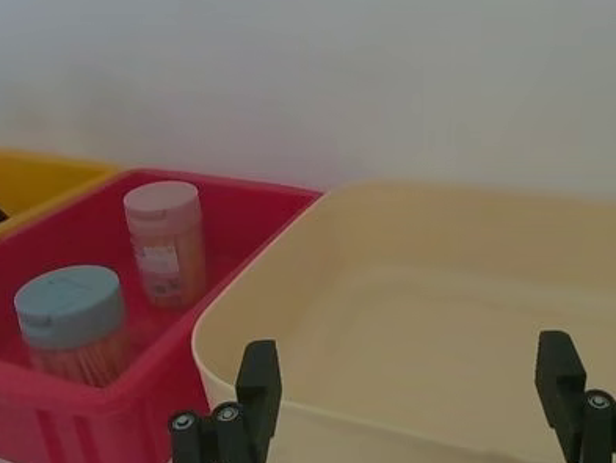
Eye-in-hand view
Looking through the camera, the spot at pixel (123,344) is about 33.8 cm away.
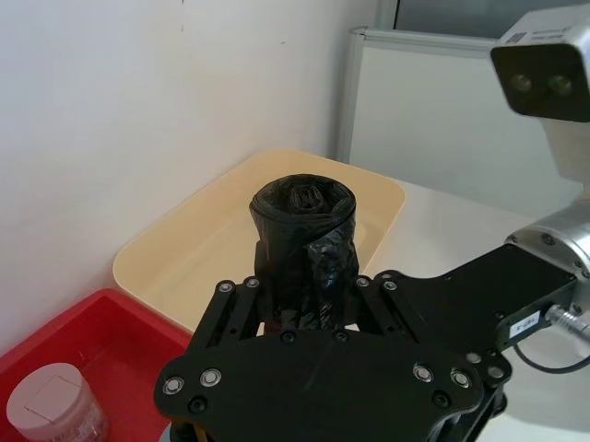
Looking through the camera, the spot at pixel (368,393) is about 9.9 cm away.
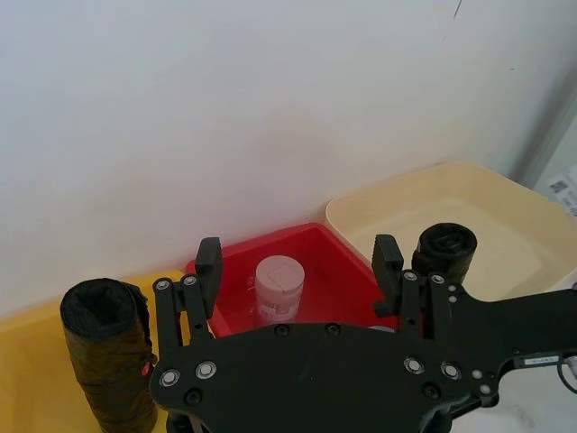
Looking through the camera, the spot at pixel (259,88) is about 33.9 cm away.
